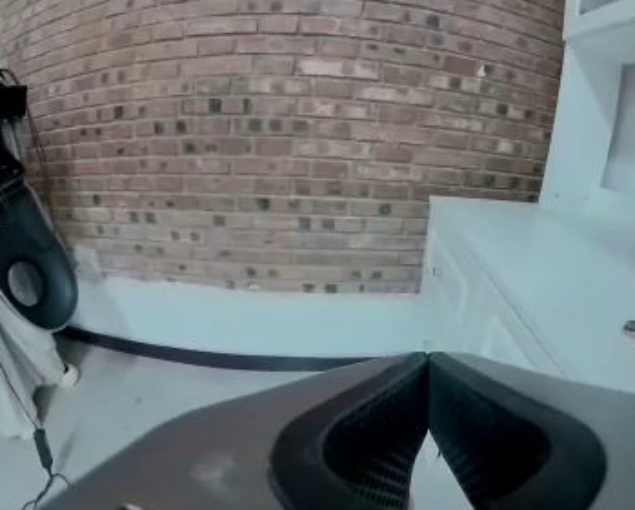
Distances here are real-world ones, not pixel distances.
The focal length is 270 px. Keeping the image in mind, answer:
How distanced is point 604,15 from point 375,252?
0.937 m

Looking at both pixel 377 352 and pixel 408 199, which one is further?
pixel 377 352

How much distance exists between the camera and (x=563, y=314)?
224mm

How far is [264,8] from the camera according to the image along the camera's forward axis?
62.1 cm

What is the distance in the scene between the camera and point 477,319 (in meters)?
0.379

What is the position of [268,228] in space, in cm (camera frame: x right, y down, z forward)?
(-15.8, -8.2, 91.7)

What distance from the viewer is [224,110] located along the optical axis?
0.768 meters

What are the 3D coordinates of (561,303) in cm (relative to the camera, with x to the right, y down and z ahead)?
(27.9, 6.9, 24.0)

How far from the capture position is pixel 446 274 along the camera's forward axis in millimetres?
537

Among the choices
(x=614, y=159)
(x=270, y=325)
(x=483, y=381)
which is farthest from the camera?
(x=270, y=325)

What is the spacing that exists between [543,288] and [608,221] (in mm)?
591

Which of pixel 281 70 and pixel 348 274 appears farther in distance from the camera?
pixel 348 274

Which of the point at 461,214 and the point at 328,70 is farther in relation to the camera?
the point at 328,70

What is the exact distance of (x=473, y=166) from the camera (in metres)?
0.722

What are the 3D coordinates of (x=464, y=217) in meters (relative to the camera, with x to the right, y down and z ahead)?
(0.311, -0.077, 0.527)

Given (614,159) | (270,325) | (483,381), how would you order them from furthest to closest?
(270,325) → (614,159) → (483,381)

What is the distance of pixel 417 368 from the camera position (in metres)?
0.096

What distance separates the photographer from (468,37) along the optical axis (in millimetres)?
552

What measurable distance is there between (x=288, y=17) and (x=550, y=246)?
2.837 feet

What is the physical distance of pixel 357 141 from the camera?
0.750 m

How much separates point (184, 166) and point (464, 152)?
2.865 ft

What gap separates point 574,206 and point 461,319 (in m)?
0.593

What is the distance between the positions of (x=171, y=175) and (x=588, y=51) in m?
1.305
